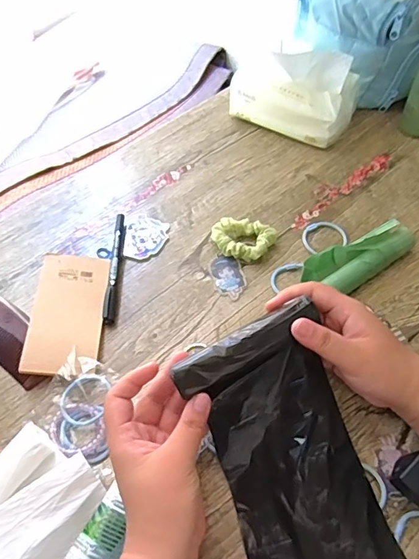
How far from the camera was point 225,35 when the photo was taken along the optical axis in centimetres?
104.8

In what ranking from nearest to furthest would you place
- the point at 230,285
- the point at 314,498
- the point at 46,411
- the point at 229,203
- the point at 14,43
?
the point at 314,498, the point at 46,411, the point at 230,285, the point at 229,203, the point at 14,43

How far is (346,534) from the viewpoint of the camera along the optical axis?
0.353 metres

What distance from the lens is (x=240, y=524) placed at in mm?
375

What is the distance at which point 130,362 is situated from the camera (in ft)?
1.522

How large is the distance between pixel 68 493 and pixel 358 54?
58.9cm

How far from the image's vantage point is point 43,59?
1103 mm

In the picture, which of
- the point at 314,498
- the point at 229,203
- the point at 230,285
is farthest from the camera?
the point at 229,203

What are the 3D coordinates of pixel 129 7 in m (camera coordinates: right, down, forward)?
(-0.188, -0.639, 1.156)

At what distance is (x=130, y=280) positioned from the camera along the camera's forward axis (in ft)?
1.705

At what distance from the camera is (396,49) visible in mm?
586

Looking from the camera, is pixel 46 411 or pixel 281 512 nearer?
pixel 281 512

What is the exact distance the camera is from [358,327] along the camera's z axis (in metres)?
0.381

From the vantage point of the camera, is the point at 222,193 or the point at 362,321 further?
the point at 222,193

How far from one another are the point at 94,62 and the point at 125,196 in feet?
2.019

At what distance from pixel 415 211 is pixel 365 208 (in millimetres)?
57

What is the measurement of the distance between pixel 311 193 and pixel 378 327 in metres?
0.241

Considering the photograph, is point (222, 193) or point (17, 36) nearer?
point (222, 193)

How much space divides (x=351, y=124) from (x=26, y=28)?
88.2 centimetres

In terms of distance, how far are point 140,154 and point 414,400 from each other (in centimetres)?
44.3

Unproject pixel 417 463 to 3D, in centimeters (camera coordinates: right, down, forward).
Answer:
(15.7, 13.9, 35.1)

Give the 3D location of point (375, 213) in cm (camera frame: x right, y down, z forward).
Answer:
(19.4, -7.7, 55.8)

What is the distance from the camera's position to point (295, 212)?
1.851ft
